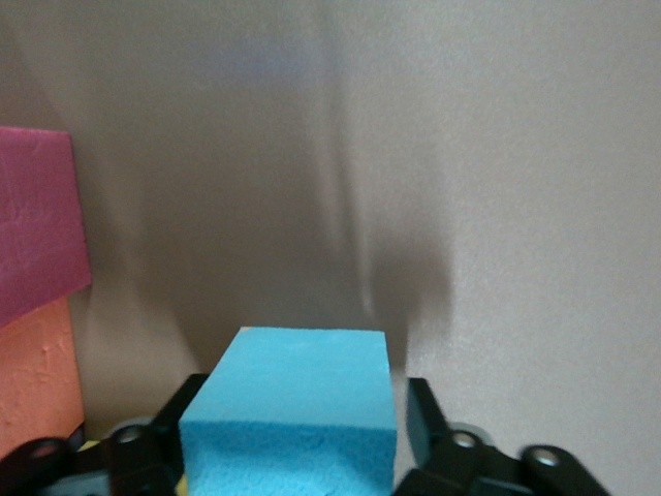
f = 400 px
Q: From the camera's point of view, is the point at (482,397) more than 34 centimeters away? Write 1 for yes and 0 for no.
A: 0
Q: From the camera's point of view, is the point at (232,164) more than 7 centimeters away? Write 1 for yes and 0 for no.
A: 1
Q: From the camera's point of view, is the point at (270,16) more than 34 centimeters away? Write 1 for yes and 0 for no.
A: 0
Q: From the camera's point of view, is the point at (280,419) more than 19 centimeters away? Write 1 for yes and 0 for no.
A: 0
Q: From the camera's point of view, is the point at (626,397) more than 8 centimeters away? Write 1 for yes and 0 for no.
A: 1
Q: From the camera's point of view, is the point at (554,431) more than 40 centimeters away? Write 1 for yes and 0 for no.
A: 0
Q: Give the depth of the point at (577,366) relative to the camera.
A: About 16.0 centimeters
Q: how far is it the point at (577,366) to the point at (482,397)
A: About 4.0 centimeters
